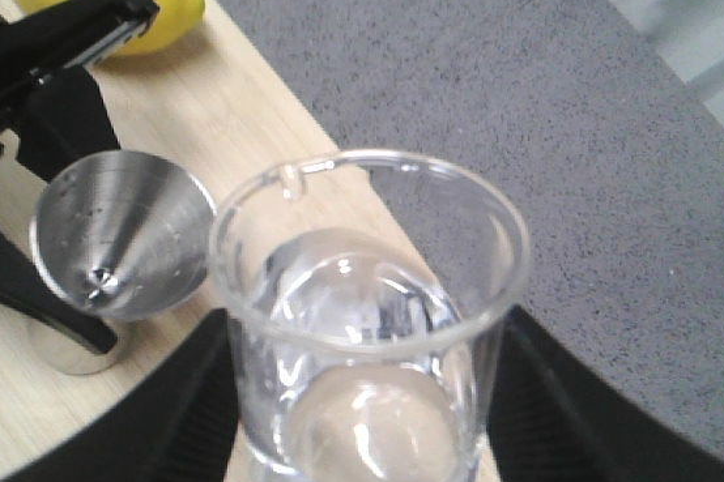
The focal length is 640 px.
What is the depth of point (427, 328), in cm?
14.7
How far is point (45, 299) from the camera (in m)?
0.181
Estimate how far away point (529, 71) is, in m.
0.470
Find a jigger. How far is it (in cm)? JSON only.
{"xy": [123, 218], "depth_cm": 17.9}
